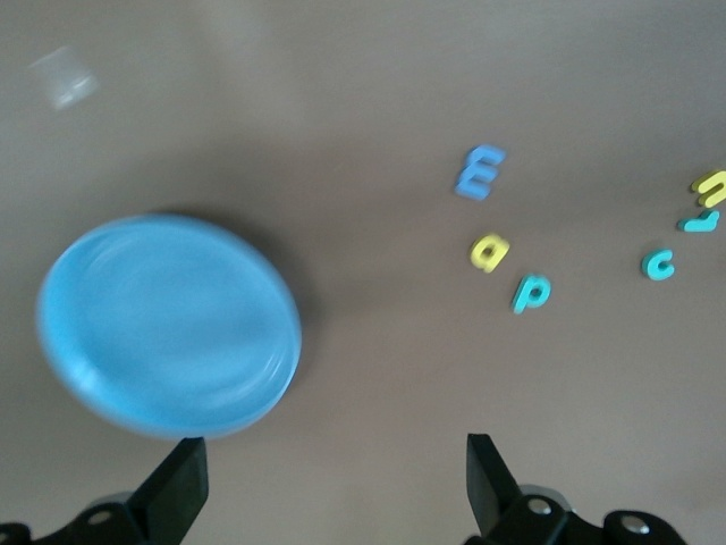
**Forward gap along the gripper's axis between gripper tips and the blue plate @ (169, 324)? A rough figure will do.**
20 cm

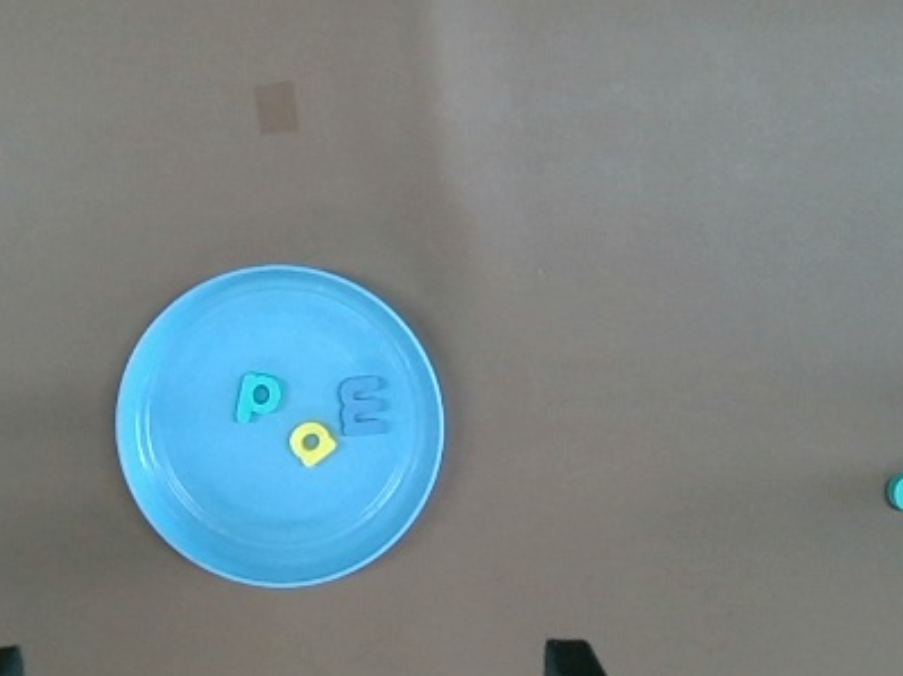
**Forward gap along the gripper's axis between gripper tips and the blue plate @ (200, 503)? A rough figure will do.**
38 cm

